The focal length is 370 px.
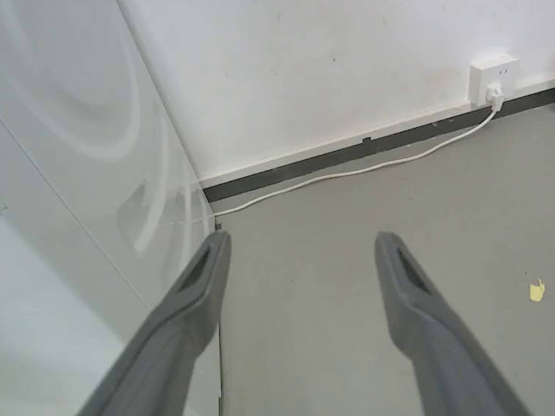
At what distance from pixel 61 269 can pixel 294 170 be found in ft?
2.14

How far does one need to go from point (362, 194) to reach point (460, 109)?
1.038ft

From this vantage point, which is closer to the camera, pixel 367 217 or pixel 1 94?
pixel 1 94

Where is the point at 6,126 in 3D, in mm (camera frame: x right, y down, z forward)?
(-180, -54, 245)

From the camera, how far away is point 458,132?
866 mm

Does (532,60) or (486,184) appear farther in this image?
(532,60)

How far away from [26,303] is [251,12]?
1.963 ft

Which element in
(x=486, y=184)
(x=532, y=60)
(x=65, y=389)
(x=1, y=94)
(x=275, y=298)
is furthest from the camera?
(x=532, y=60)

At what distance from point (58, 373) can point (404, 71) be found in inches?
30.96

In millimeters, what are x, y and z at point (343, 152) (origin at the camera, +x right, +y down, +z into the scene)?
(157, -133, 854)

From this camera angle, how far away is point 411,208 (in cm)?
73.3

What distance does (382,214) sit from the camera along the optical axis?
739 mm

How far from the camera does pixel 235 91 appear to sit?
2.451ft

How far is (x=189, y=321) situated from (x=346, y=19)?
0.74 meters

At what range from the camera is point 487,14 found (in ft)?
2.42

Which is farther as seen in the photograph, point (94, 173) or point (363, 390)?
point (363, 390)

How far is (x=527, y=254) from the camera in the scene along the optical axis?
23.27 inches

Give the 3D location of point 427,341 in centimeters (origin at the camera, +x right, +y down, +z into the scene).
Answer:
(3.2, 2.9, 7.5)

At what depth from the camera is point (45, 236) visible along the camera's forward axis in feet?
0.83

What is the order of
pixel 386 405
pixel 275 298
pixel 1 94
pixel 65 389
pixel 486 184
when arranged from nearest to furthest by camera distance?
pixel 1 94 < pixel 65 389 < pixel 386 405 < pixel 275 298 < pixel 486 184

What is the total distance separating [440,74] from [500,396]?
0.87 m

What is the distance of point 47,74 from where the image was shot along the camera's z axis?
31.8 cm

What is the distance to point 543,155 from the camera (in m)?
0.76
